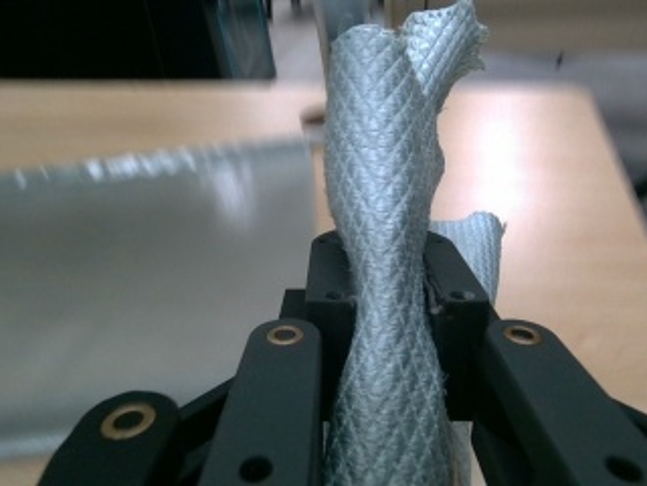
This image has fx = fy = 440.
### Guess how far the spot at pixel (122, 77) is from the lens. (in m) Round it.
1.46 m, roughly.

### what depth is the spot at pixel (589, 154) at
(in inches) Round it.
About 13 in from the camera.

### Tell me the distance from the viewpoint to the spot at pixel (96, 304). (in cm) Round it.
Its depth is about 27 cm.

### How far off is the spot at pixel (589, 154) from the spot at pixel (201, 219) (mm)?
Approximately 307 mm.

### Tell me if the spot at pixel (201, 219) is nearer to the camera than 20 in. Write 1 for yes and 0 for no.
1

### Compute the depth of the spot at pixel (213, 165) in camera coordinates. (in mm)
392 mm or so.

